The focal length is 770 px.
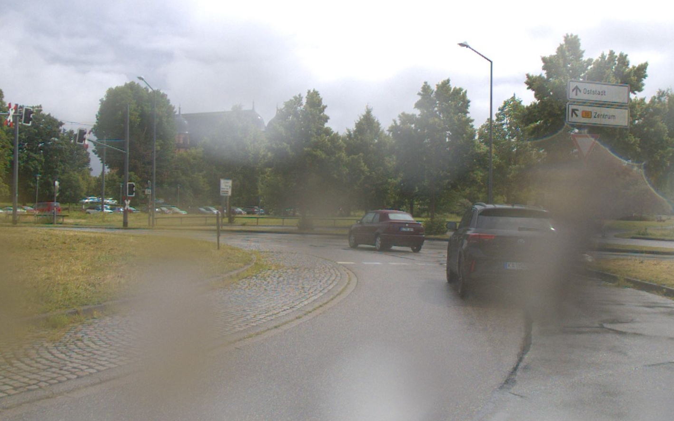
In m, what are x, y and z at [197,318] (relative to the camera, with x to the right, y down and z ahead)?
(-1.66, 1.23, 9.14)

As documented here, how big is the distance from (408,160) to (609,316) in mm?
36423

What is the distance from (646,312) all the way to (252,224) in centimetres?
5182

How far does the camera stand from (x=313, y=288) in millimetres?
12492

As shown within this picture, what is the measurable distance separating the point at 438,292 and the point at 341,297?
1.88 metres

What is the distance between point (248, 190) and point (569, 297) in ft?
183

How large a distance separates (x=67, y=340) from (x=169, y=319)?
1.69m

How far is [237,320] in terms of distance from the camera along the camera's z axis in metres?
9.17

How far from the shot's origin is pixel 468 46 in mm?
41593

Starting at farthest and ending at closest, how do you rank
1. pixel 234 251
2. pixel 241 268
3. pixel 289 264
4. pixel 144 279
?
pixel 234 251, pixel 289 264, pixel 241 268, pixel 144 279

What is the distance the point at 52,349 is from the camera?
22.7 feet

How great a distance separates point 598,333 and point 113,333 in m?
6.05

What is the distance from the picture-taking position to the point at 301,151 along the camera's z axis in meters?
52.5

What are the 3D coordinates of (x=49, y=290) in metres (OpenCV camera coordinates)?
(-3.49, 0.92, 9.26)

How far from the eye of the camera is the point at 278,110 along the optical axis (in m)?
53.3

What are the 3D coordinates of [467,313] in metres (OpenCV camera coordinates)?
(2.05, 1.55, 12.21)

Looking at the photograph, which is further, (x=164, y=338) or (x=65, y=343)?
(x=164, y=338)

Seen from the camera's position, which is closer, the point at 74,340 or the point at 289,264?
the point at 74,340

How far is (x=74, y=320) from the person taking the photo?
28.1ft

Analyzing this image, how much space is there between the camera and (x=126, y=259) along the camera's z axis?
1539 cm

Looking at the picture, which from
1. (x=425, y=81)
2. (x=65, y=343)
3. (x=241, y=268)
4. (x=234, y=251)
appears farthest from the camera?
(x=425, y=81)

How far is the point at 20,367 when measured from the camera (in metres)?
6.37

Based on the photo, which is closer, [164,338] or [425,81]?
[164,338]
